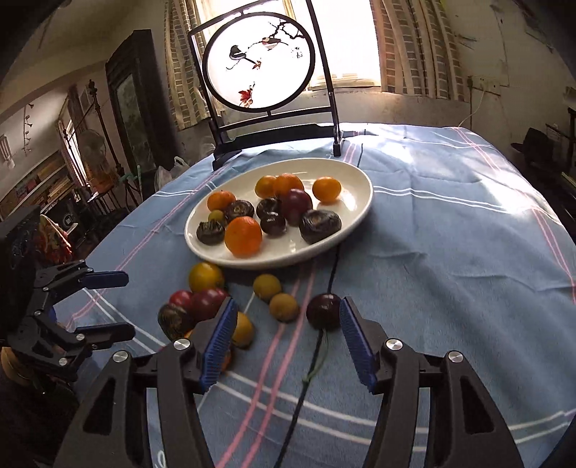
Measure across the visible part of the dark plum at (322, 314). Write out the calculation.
Physical span ≈ 2.8 cm
Opposite edges: (322, 330), (323, 293)
Span in pixels = √((323 − 322)² + (330 − 293)²) = 37 px
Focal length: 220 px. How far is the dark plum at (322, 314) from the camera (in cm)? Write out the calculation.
Depth = focal length × physical span ÷ span in pixels = 220 × 2.8 ÷ 37 = 16.6 cm
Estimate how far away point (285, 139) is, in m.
0.542
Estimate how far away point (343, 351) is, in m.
0.147
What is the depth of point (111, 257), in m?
0.336
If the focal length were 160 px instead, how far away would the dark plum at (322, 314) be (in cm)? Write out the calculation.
Depth = focal length × physical span ÷ span in pixels = 160 × 2.8 ÷ 37 = 12.1 cm
